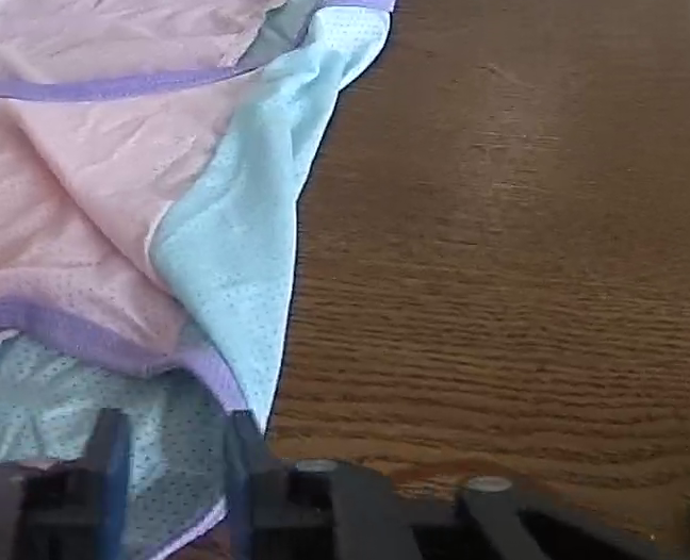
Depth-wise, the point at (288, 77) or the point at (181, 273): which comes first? The point at (181, 273)
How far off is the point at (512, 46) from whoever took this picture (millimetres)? 339 millimeters
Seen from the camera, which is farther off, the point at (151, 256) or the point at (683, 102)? The point at (683, 102)
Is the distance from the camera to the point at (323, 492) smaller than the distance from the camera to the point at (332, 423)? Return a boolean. True
